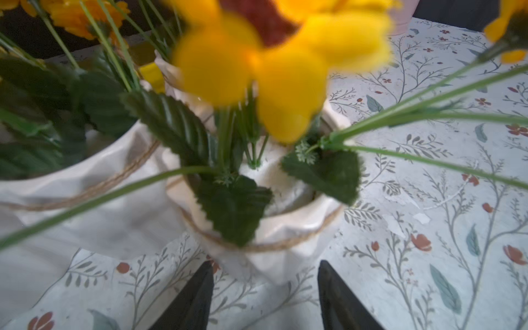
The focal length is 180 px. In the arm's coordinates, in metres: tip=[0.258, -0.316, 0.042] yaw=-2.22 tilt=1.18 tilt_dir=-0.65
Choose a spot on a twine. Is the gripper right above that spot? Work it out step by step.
Twine: at (99, 188)
Where the gripper would land: (265, 281)
Error right in the picture: about -0.071 m
Error up in the picture: about 0.022 m
Picture right, in the arm's axes = (cos(yaw), sin(yaw)) = (cos(-2.22), sin(-2.22)) = (-0.605, -0.797)
Picture up, in the arm's axes = (-sin(yaw), cos(yaw)) = (0.797, -0.605)
Move = error right * picture right + error up * picture up = -0.071 * (-0.605, -0.797) + 0.022 * (0.797, -0.605) = (0.060, 0.043) m
Goal = tip + move = (0.258, -0.316) + (0.060, 0.043) = (0.318, -0.273) m
Length of the move = sqrt(0.060^2 + 0.043^2) = 0.074 m
Lined up (within 0.02 m)? 0.074 >= 0.02, so no
